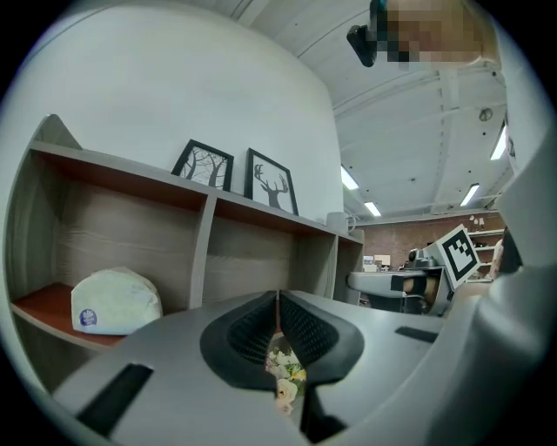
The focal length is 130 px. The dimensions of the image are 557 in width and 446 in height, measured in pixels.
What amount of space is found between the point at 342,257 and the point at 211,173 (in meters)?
0.571

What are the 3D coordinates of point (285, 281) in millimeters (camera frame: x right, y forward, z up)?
(24, 381, -176)

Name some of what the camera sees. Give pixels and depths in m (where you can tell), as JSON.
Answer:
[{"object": "white tissue pack", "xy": [113, 301]}, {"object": "deer silhouette", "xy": [273, 197], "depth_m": 0.320}]

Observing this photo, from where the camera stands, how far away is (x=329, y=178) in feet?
2.026

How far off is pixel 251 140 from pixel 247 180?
0.162 m

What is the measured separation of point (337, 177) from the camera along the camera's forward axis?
0.683 meters

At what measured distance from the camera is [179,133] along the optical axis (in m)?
0.223

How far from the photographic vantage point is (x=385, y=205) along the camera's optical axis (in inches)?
127.94

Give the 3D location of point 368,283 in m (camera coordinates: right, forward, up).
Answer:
(0.116, 0.140, -0.076)

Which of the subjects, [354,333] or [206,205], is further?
[206,205]

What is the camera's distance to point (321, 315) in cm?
6.0

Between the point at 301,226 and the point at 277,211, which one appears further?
the point at 301,226

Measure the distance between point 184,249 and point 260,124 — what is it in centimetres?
43.1

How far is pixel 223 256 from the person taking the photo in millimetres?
276

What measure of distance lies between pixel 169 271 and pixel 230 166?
10.16 inches

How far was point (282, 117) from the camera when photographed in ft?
1.470

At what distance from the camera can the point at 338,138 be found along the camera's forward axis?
1.660m

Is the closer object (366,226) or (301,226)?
(301,226)
